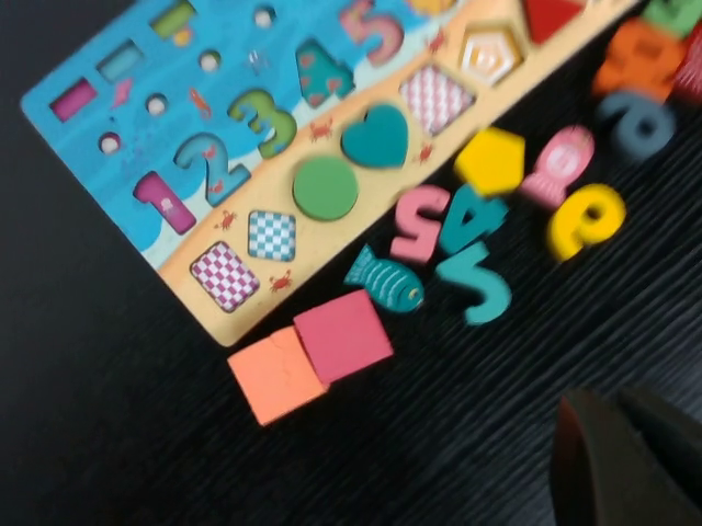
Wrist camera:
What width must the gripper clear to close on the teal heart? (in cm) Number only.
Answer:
3.5
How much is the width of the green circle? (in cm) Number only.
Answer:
3.5
